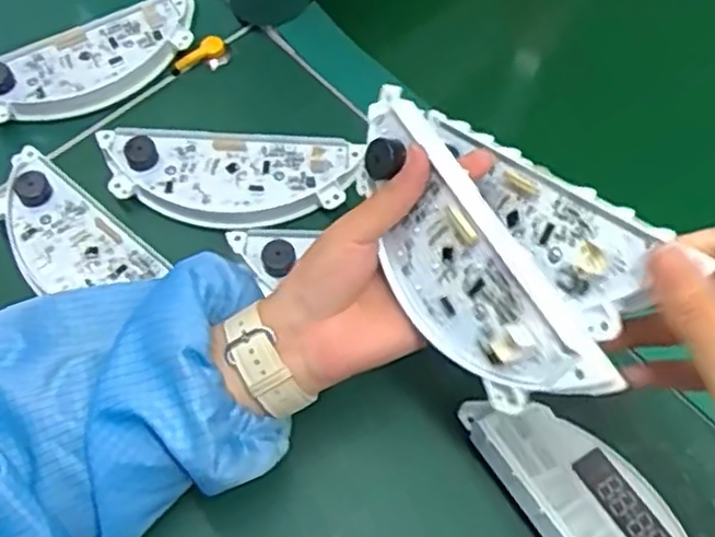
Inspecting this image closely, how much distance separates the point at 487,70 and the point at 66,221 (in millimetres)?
741

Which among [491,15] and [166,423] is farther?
[491,15]

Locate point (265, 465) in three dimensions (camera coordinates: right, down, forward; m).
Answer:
(-0.046, 0.097, 0.382)

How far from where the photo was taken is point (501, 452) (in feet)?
1.374

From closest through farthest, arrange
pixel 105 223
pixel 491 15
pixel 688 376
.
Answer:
pixel 688 376
pixel 105 223
pixel 491 15

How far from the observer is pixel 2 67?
53.4cm

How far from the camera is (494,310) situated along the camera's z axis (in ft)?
1.111

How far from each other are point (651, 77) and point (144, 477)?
2.306ft

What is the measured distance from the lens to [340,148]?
51.8 centimetres

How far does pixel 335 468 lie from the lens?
43.6cm

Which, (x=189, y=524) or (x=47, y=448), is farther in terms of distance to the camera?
(x=189, y=524)

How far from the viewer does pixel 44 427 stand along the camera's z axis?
0.379 m

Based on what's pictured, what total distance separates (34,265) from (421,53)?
2.247 feet

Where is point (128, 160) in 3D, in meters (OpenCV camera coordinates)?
(-0.152, -0.072, 0.503)

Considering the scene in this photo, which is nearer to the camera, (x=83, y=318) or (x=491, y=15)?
(x=83, y=318)

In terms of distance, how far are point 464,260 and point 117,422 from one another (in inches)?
7.15

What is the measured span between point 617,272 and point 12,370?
305 millimetres

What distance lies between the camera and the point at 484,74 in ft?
3.571

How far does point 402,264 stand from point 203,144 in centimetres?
20.3

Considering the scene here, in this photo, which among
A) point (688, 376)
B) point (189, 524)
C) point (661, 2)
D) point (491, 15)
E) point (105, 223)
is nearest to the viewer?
point (688, 376)

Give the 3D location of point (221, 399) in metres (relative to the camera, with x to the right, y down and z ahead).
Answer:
(-0.065, 0.062, 0.364)

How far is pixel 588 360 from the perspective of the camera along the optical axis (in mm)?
307

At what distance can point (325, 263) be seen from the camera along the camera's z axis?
37.4 centimetres
